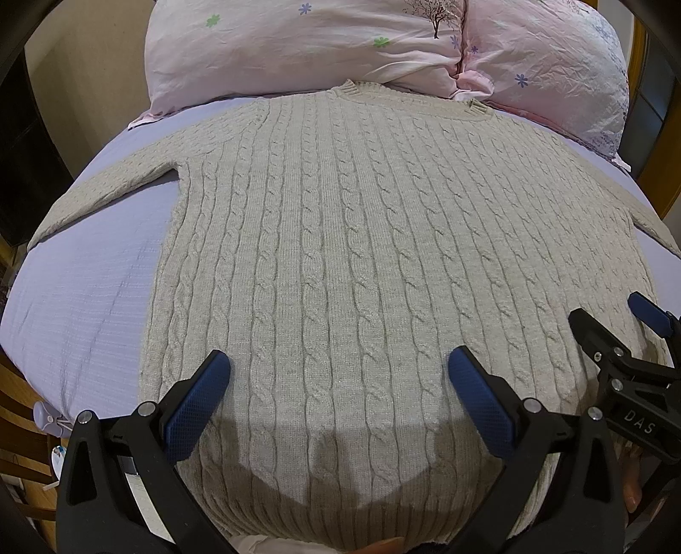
In camera coordinates, the spot at 295,81 has a depth of 29.3 cm.
Of the spot at 404,169 and the spot at 342,455, the camera is farther from the spot at 404,169.
The vector from the spot at 404,169 to the spot at 499,193 has a length of 8.3 cm.
The spot at 499,193 appears at a camera distance of 18.1 cm.
Of the spot at 506,244 and the spot at 510,141, the one sitting further away is the spot at 510,141.
